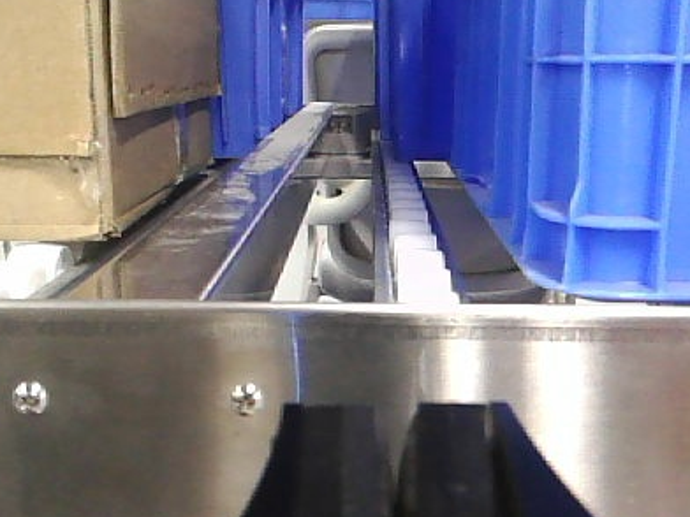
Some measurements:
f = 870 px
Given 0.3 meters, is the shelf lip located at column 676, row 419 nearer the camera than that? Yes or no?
Yes

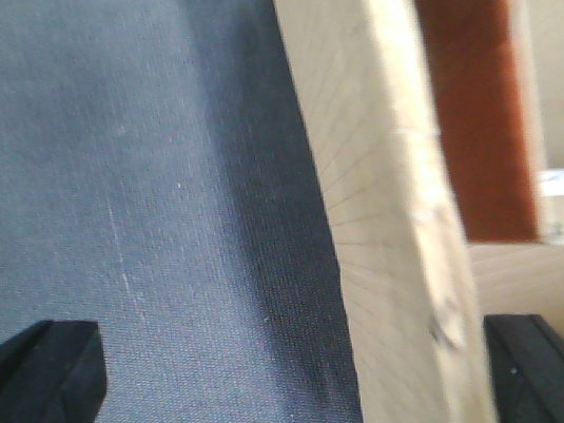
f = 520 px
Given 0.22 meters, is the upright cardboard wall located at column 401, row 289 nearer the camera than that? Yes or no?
Yes

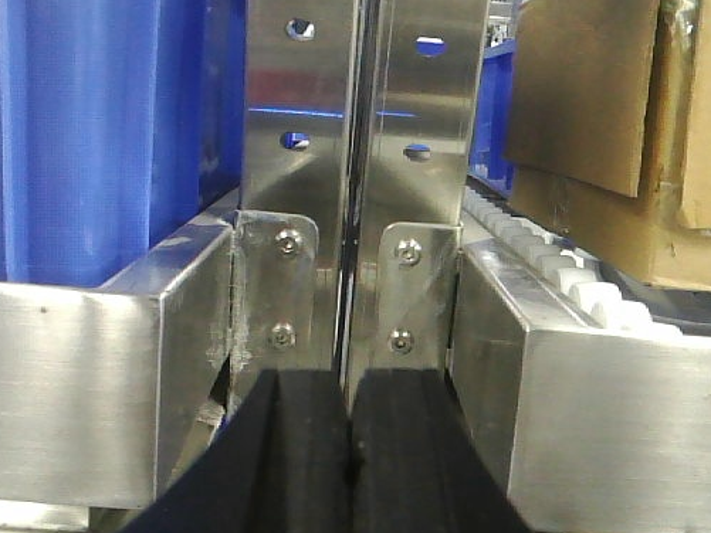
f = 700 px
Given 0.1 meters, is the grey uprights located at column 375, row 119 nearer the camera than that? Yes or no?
No

